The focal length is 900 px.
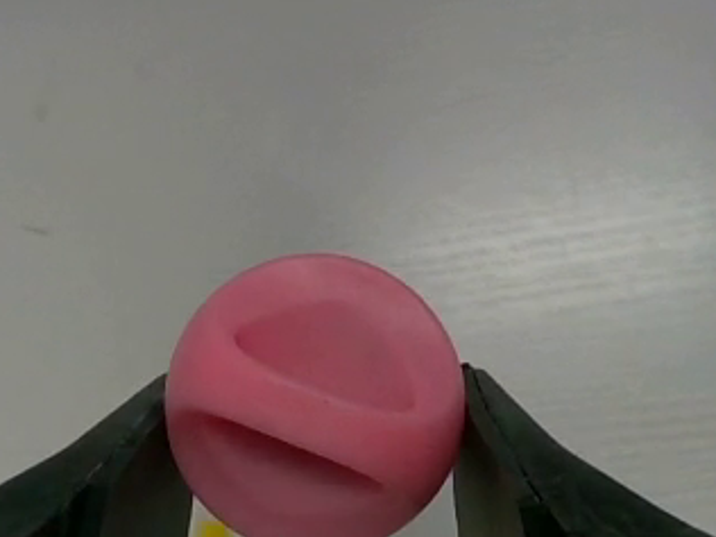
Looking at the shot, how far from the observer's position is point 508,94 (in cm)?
33.6

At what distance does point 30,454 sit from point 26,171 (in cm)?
11.2

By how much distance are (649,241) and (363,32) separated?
0.134 metres

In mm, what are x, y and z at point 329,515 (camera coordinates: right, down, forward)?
(-4, 34, 122)

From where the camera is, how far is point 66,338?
0.341m

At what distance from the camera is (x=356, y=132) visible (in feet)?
1.120

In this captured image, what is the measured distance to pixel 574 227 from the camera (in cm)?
32.3

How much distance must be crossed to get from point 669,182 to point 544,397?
0.294ft

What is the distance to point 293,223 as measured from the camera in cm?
33.8

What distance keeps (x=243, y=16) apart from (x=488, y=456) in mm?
288

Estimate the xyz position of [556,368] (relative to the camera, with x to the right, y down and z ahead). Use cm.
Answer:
(6.9, 3.5, 31.4)

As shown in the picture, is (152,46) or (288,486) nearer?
(288,486)

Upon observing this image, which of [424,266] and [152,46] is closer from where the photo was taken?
[424,266]

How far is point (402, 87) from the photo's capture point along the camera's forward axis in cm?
34.3

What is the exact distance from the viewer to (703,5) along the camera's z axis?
333 mm

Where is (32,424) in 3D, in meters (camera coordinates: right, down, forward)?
(-0.123, 0.059, 0.336)

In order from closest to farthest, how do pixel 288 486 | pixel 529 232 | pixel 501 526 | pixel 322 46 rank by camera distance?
pixel 501 526 < pixel 288 486 < pixel 529 232 < pixel 322 46

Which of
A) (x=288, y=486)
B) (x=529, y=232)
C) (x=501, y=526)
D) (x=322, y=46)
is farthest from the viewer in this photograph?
(x=322, y=46)

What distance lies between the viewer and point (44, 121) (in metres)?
0.361

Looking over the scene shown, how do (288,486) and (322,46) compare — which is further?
(322,46)

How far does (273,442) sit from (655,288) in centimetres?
22.6

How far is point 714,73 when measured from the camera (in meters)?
0.327

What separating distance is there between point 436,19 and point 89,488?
285 mm
